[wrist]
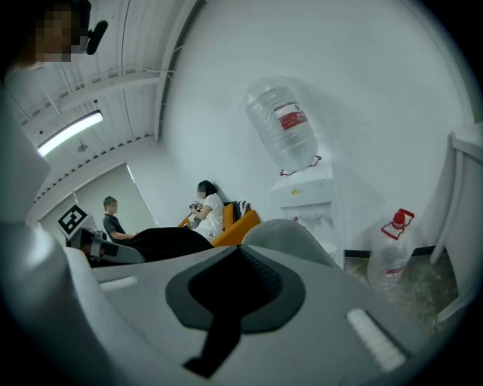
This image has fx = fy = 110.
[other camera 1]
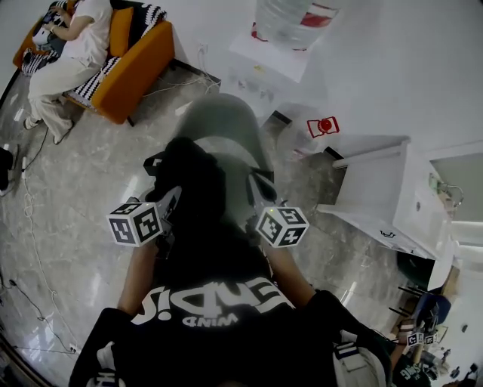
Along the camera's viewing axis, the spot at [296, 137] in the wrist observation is 0.42 m out.
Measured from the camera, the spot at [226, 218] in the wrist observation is 1.29 m away.
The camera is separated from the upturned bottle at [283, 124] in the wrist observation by 0.42 m.
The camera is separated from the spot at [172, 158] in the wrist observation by 2.36 m.
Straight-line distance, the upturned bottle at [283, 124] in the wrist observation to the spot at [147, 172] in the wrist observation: 3.12 m.
